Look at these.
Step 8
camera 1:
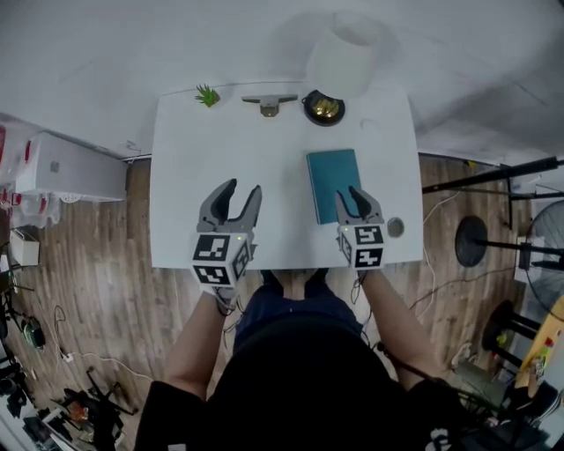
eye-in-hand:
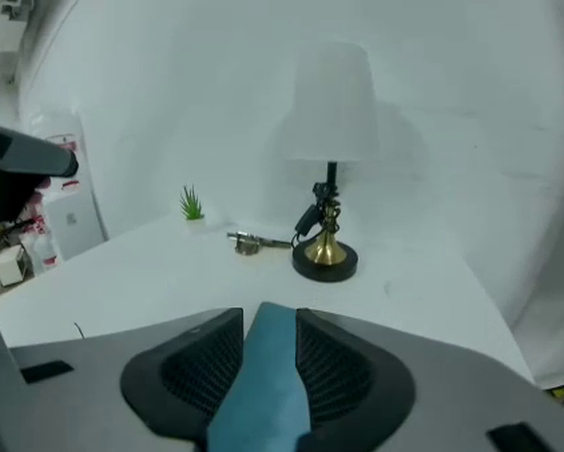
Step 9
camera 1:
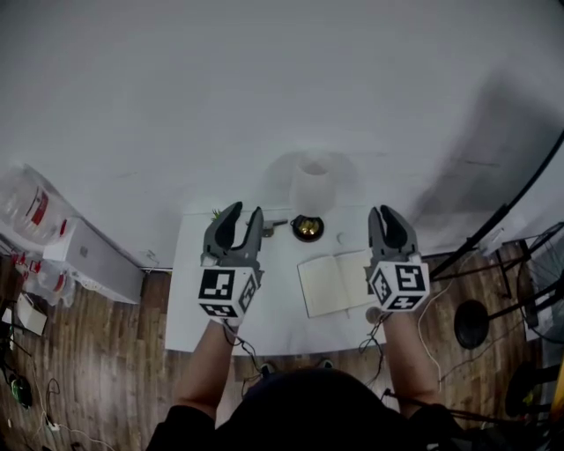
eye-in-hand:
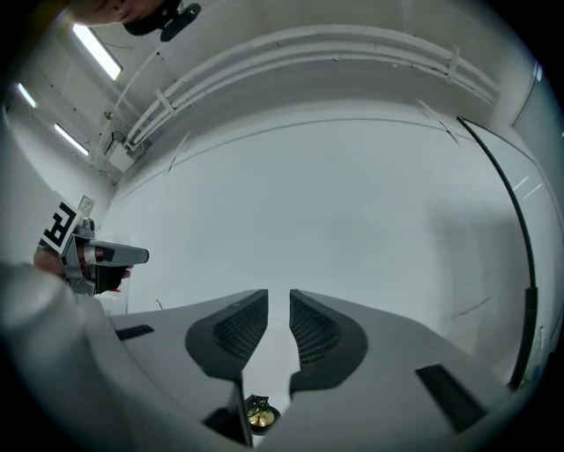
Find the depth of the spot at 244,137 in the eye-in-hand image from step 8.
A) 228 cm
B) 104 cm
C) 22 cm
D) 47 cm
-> D) 47 cm
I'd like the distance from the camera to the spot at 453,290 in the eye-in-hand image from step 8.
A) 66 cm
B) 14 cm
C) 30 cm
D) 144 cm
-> C) 30 cm
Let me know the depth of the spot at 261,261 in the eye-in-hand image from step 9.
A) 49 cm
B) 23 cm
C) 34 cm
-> A) 49 cm
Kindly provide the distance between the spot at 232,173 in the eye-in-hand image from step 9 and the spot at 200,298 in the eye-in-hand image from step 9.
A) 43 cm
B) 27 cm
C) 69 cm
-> C) 69 cm
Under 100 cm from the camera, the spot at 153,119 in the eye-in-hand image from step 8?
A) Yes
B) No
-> A) Yes
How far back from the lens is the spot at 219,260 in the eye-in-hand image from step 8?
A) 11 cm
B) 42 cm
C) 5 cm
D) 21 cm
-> B) 42 cm
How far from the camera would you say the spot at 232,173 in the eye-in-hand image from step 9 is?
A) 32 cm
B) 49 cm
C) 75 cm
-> C) 75 cm
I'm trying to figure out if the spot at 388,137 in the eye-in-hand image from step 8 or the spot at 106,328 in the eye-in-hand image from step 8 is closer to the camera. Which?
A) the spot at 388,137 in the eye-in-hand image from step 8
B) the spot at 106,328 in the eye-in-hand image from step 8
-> B) the spot at 106,328 in the eye-in-hand image from step 8
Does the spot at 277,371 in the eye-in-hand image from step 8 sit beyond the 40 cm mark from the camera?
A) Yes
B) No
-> B) No
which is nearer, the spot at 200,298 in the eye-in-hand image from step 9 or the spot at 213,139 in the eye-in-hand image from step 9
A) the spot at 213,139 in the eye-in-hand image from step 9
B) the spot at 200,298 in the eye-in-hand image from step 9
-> B) the spot at 200,298 in the eye-in-hand image from step 9
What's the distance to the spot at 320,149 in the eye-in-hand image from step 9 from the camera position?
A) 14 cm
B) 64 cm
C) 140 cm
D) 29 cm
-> B) 64 cm
